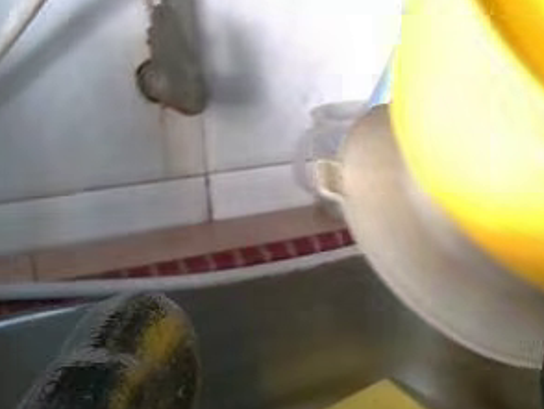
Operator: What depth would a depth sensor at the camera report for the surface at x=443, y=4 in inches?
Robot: ~6.6 inches
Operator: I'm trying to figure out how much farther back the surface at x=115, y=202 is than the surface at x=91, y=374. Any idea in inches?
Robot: ~18.3 inches
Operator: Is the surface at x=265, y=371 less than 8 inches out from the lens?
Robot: no
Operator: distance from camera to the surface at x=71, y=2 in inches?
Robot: ~19.5 inches
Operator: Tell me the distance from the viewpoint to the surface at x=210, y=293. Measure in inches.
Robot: ~19.1 inches
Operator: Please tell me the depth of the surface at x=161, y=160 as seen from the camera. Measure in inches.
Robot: ~21.5 inches
